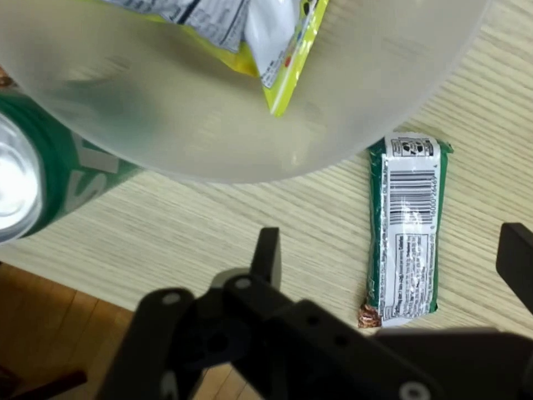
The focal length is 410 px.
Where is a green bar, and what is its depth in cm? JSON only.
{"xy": [411, 233], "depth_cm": 23.5}
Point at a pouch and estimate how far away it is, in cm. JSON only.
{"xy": [268, 30], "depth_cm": 18.3}
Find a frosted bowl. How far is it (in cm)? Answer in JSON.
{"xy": [221, 133], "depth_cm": 19.2}
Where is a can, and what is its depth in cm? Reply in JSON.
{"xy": [15, 166], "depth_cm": 14.0}
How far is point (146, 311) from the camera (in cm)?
10.1
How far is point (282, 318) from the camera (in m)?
0.09
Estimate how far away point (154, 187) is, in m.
0.25
